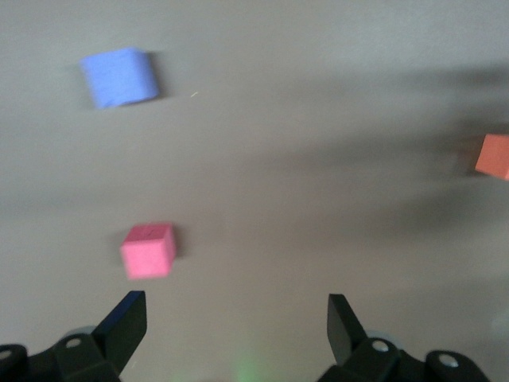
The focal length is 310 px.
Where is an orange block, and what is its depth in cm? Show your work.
Pixel: (495, 155)
Edge pixels: (491, 134), (491, 175)
Size in the image = 175 − 134 = 41 px
Physical size ≈ 6.4 cm
Depth = focal length × physical size ÷ size in the image = 310 × 6.4 ÷ 41 = 48.4 cm
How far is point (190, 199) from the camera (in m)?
0.487
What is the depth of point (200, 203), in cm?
49.1
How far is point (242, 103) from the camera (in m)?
0.441
